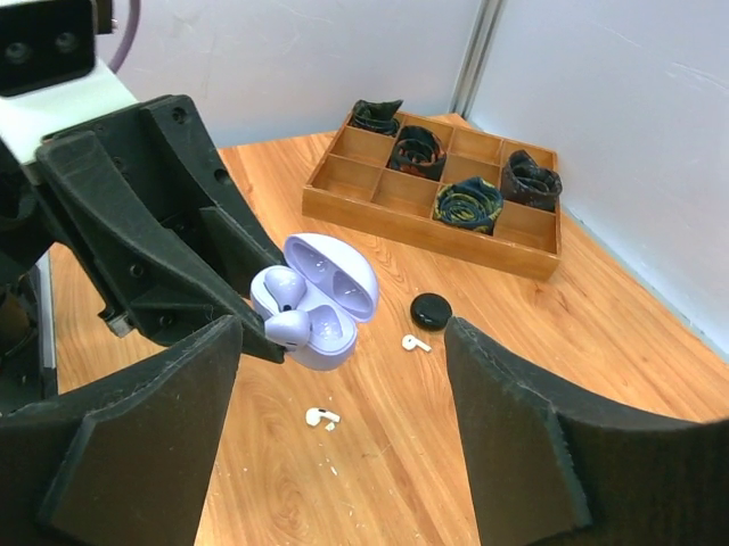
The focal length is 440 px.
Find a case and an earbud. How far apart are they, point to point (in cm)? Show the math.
Case: at (340, 300), depth ≈ 17.4 cm
Earbud: at (285, 284), depth ≈ 17.0 cm
Offset in the image plane ≈ 2.2 cm
Depth offset = 17.4 − 17.0 = 0.4 cm
Total distance = √(offset in the image plane² + depth offset²) = √(2.2² + 0.4²) = 2.2 cm
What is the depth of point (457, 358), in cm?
13.4
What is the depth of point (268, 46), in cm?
65.0
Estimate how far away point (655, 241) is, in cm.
61.9
